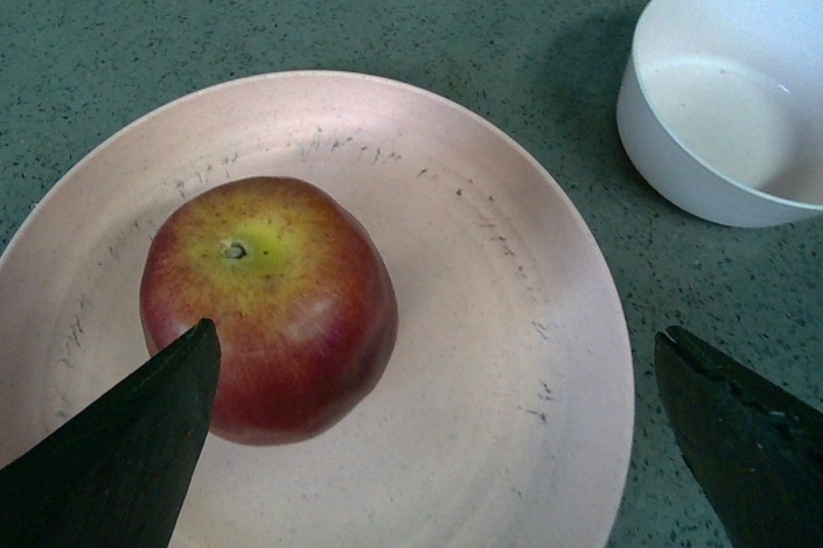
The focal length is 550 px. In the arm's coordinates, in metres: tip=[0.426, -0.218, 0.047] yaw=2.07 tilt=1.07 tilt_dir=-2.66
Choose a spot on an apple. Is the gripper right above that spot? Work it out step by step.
Apple: at (263, 254)
Going straight down, the gripper lands at: (392, 441)
Gap right in the picture: about -0.040 m
Gap up in the picture: about 0.033 m
Picture right, in the arm's axes = (cos(yaw), sin(yaw)) = (cos(2.07), sin(2.07)) = (-0.479, 0.878)
Picture up, in the arm's axes = (-sin(yaw), cos(yaw)) = (-0.878, -0.479)
Move = gap right * picture right + gap up * picture up = -0.040 * (-0.479, 0.878) + 0.033 * (-0.878, -0.479) = (-0.010, -0.051) m
Goal = tip + move = (0.426, -0.218) + (-0.010, -0.051) = (0.416, -0.269) m
Distance to move = sqrt((-0.010)^2 + (-0.051)^2) = 0.052 m
Lined up (within 0.02 m)? 0.052 >= 0.02, so no
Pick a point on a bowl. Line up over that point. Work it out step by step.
Bowl: at (721, 93)
Going straight down, the gripper lands at: (392, 441)
Gap right in the picture: about 0.159 m
Gap up in the picture: about 0.163 m
Picture right, in the arm's axes = (cos(yaw), sin(yaw)) = (cos(2.07), sin(2.07)) = (-0.479, 0.878)
Picture up, in the arm's axes = (-sin(yaw), cos(yaw)) = (-0.878, -0.479)
Move = gap right * picture right + gap up * picture up = 0.159 * (-0.479, 0.878) + 0.163 * (-0.878, -0.479) = (-0.219, 0.062) m
Goal = tip + move = (0.426, -0.218) + (-0.219, 0.062) = (0.207, -0.156) m
Distance to move = sqrt((-0.219)^2 + 0.062^2) = 0.228 m
Lined up already (within 0.02 m)? 0.228 >= 0.02, so no
